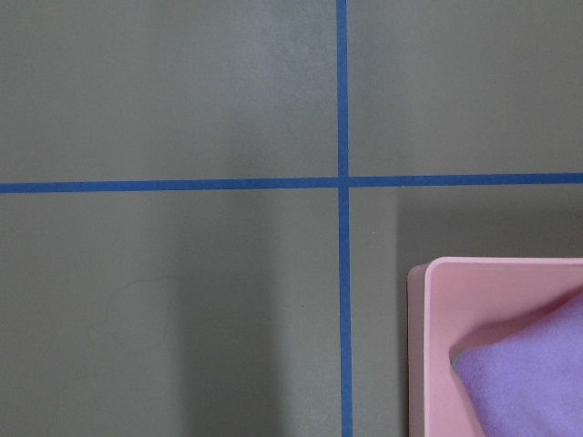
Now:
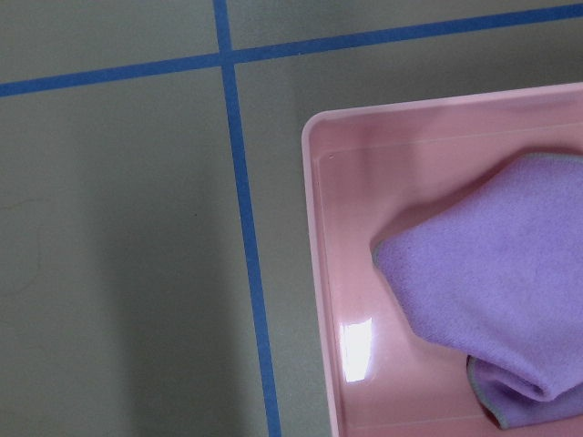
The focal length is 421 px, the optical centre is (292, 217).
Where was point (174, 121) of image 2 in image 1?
[295, 227]
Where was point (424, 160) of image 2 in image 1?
[500, 285]
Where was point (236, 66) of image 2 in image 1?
[350, 189]
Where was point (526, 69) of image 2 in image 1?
out of view
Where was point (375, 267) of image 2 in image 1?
[452, 371]
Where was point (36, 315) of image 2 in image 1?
[155, 375]
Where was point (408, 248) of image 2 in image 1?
[487, 362]
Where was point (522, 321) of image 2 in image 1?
out of view
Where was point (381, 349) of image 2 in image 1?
out of view
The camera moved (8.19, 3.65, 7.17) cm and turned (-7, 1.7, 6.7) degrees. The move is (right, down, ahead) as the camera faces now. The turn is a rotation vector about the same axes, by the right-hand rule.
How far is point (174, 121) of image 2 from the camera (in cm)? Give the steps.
In image 1: (295, 227)
Lens distortion: small
Without the rotation = (295, 227) rotated by (7, -1.7, -6.7) degrees = (281, 176)
Parallax in x = 281 - 174 = 107 px
Pixels from centre = 281 - 292 = -11 px
Depth = (focal length × move right - pixels from centre × move ahead) / parallax = (421 × 8.19 - (-11) × 7.17) / 107 = (3447.99 - (-78.87)) / 107 = 3526.86 / 107 = 33.0 cm
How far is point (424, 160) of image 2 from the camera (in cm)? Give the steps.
In image 1: (500, 285)
Lens distortion: small
Without the rotation = (500, 285) rotated by (7, -1.7, -6.7) degrees = (486, 209)
Parallax in x = 486 - 424 = 62 px
Pixels from centre = 486 - 292 = 194 px
Depth = (focal length × move right - pixels from centre × move ahead) / parallax = (421 × 8.19 - 194 × 7.17) / 62 = (3447.99 - 1390.98) / 62 = 2057.01 / 62 = 33.2 cm
